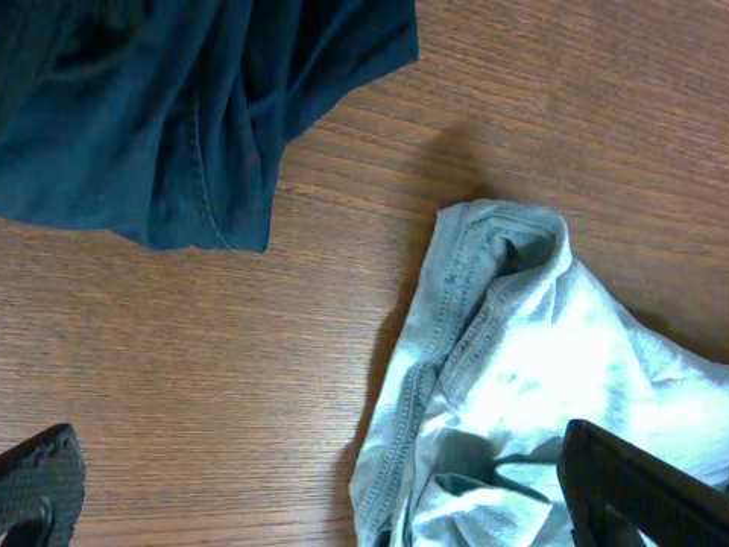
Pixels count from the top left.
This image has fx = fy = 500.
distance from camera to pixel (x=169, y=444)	192 millimeters
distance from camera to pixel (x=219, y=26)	125 millimeters
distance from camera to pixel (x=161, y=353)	180 millimeters
